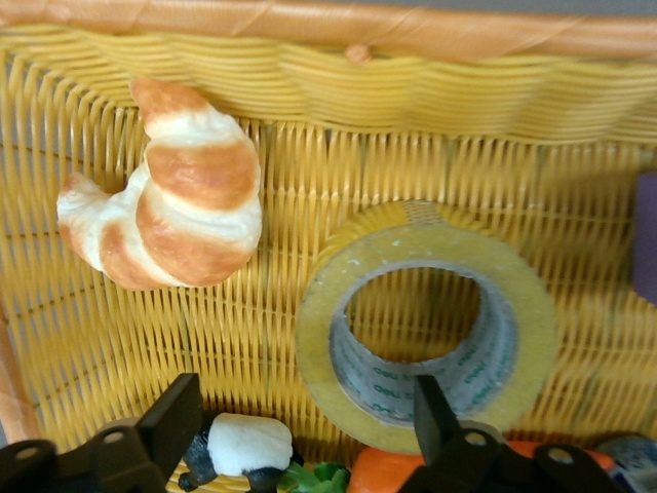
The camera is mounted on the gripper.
Q: is the croissant located at (x=176, y=216) more distant from the lens than the toy panda located at (x=246, y=446)
Options: No | Yes
A: No
Q: What's the camera depth reading for the surface at (x=420, y=172)?
Options: 15 inches | 8 inches
A: 8 inches
Q: Kindly provide the distance between the croissant located at (x=176, y=216) and the surface at (x=543, y=93).
Options: 6 inches | 4 inches
A: 6 inches
Q: Give the depth of the surface at (x=346, y=385) relative to the camera.
Options: 7 inches | 15 inches
A: 7 inches
Q: Camera distance of the surface at (x=642, y=477)?
Options: 11 inches | 4 inches | 6 inches | 8 inches
A: 8 inches
Q: Would you say the surface at (x=77, y=391) sits under 6 inches away from the camera?
Options: No | Yes
A: No
Q: Where along the depth axis is the surface at (x=508, y=456), counting from the camera?
Options: 6 inches | 8 inches | 4 inches | 3 inches
A: 4 inches
